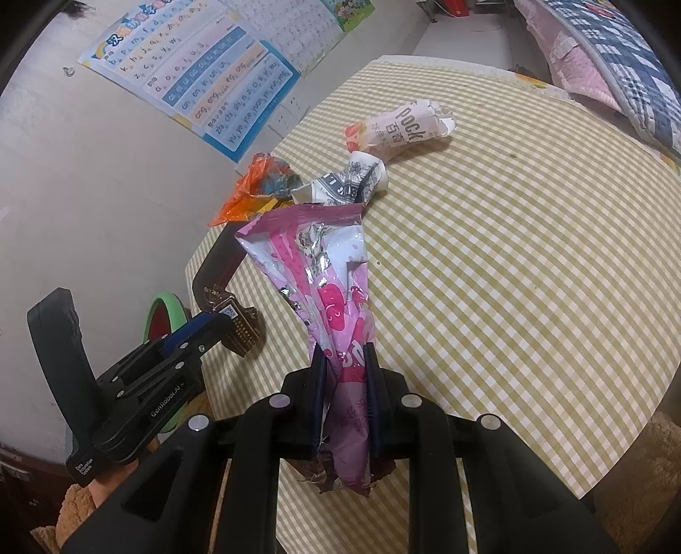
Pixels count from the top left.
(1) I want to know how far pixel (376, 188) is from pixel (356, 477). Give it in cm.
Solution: 20.6 centimeters.
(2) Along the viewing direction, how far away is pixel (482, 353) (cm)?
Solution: 14.3 centimeters.
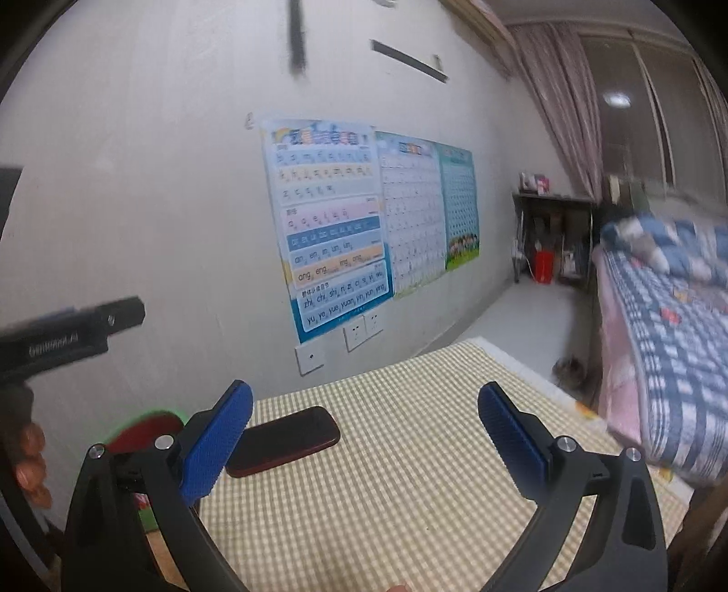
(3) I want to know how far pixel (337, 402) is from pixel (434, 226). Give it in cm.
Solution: 89.9 centimeters.
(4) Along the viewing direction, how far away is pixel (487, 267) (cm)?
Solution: 166.9 centimeters.
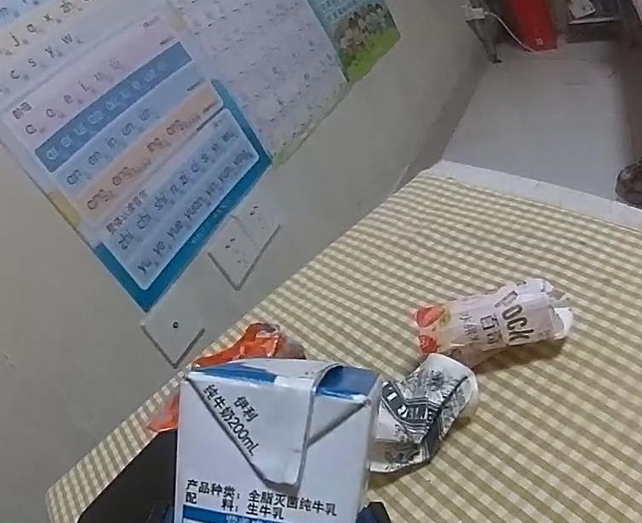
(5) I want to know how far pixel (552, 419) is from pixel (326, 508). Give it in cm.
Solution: 23.4 centimeters.
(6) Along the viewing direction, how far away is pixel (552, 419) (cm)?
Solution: 27.4 centimeters.
